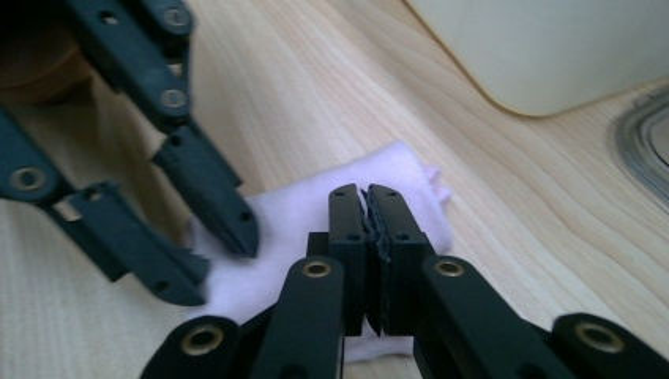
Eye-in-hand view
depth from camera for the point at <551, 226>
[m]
0.141m
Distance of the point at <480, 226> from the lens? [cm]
13.8cm
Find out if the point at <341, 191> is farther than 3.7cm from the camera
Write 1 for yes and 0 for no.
1
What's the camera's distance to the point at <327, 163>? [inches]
5.8in
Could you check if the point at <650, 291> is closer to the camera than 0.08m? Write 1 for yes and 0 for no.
0
